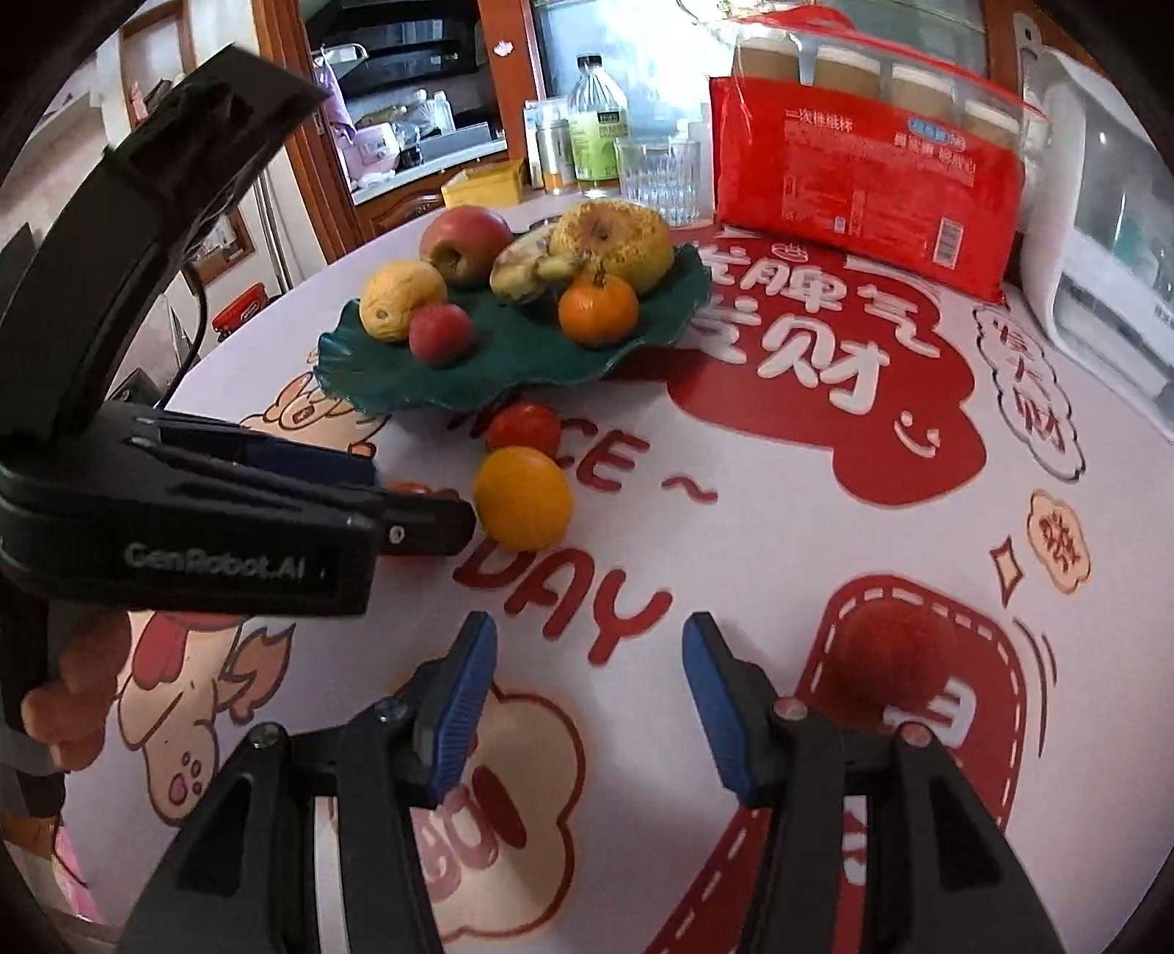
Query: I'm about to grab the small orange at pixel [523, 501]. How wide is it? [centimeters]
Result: 3.3cm
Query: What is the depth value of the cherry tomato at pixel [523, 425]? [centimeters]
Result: The cherry tomato at pixel [523, 425] sits about 16.0cm away.
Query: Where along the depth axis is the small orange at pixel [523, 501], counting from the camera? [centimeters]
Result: About 13.5cm.
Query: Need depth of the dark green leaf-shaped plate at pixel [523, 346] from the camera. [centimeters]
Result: That's 22.4cm.
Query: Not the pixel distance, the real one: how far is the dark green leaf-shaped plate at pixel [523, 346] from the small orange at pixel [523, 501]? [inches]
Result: roughly 4.8in
